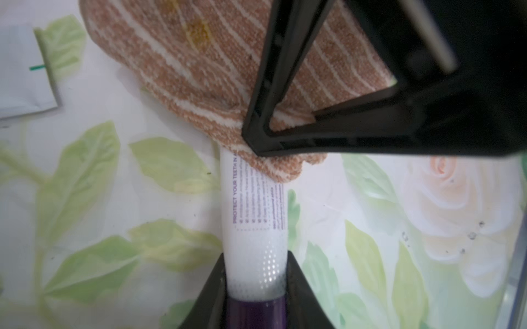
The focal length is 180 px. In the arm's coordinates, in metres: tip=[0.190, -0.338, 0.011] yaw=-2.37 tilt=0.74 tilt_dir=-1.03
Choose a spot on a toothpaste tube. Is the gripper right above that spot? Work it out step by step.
Toothpaste tube: pixel (253, 204)
Where the gripper would land: (259, 264)
Gap right in the picture ≈ -0.007 m
Gap up in the picture ≈ 0.027 m
Picture right, in the arm's axes = (cos(yaw), sin(yaw)) = (cos(-2.37), sin(-2.37)) = (-0.717, -0.697)
Picture up, in the arm's axes = (-sin(yaw), cos(yaw)) = (0.697, -0.717)
Move = gap right × picture right + gap up × picture up = -0.007 × (-0.717, -0.697) + 0.027 × (0.697, -0.717) = (0.024, -0.014) m
Target = tip + move = (0.190, -0.338) + (0.024, -0.014) = (0.214, -0.352) m
Distance to move = √(0.024² + (-0.014)²) = 0.028 m
Lined up (within 0.02 m)? 0.028 ≥ 0.02, so no
